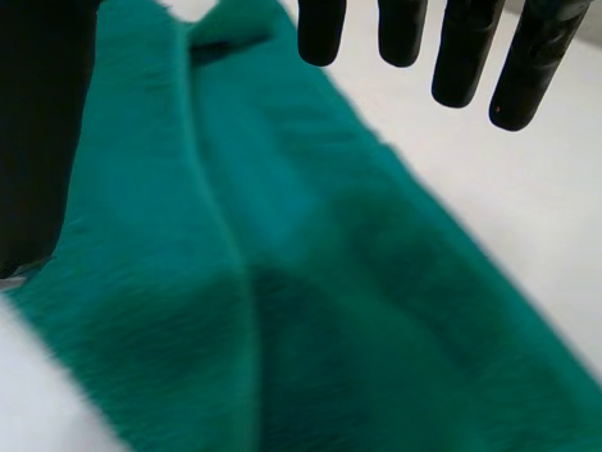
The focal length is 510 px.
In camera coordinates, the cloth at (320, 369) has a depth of 190 mm.
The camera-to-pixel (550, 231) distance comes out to 277 mm.
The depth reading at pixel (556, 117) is 395 mm.
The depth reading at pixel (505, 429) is 184 mm.
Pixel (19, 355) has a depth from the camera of 172 mm.
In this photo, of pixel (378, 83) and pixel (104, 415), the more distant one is pixel (378, 83).
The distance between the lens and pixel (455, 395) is 191 mm.
